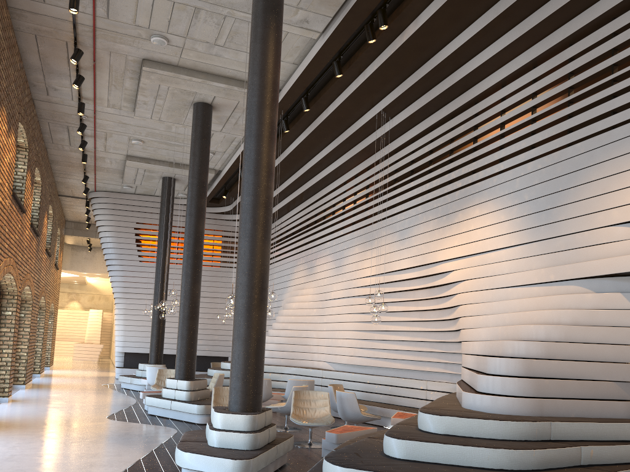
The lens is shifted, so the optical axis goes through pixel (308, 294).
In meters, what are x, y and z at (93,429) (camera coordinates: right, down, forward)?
(-3.34, 2.09, 8.40)

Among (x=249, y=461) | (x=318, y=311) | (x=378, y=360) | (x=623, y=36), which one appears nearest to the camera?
(x=249, y=461)

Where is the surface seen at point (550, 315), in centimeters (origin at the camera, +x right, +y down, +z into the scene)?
(265, 23, 592)

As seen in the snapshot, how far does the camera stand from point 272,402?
1155 centimetres

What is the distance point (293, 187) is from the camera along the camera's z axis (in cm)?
1443

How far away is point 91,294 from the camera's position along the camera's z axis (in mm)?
36826

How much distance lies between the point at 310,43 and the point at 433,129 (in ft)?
8.21

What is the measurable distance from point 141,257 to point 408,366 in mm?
11103

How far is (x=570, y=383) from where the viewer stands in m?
5.18

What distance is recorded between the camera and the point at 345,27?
302 inches

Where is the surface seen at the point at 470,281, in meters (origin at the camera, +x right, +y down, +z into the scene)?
(2.35, -0.19, 7.85)

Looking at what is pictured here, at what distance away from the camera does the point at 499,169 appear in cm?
745

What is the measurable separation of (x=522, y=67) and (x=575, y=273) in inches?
117

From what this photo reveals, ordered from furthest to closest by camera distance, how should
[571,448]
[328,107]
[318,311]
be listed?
[318,311], [328,107], [571,448]

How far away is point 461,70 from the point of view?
783 cm

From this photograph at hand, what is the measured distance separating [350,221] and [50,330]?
14.5 m

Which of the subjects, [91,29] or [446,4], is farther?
[91,29]

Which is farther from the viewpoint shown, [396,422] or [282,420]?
[282,420]

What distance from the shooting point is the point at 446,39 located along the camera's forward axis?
7.51 m

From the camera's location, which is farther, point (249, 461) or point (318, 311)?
point (318, 311)

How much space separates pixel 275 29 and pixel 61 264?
1894 centimetres

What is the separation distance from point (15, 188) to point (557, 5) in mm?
10043

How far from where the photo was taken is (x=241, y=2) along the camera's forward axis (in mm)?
7285
